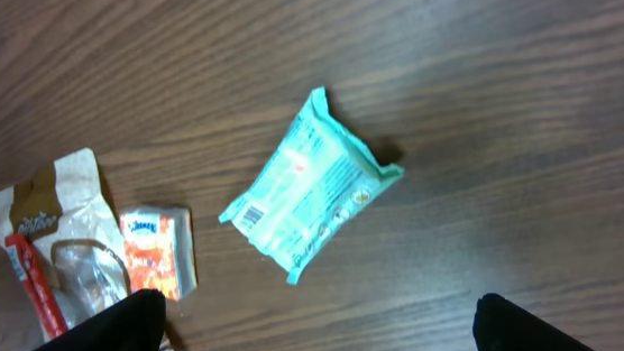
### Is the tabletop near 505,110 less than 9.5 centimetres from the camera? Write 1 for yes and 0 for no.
0

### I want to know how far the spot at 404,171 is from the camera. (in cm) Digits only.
24.5

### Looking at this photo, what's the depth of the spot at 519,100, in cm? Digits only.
21.4

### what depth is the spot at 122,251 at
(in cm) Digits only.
33.5

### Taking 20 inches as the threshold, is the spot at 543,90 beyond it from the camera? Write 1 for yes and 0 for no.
0

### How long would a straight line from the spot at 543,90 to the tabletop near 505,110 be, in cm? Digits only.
2.3

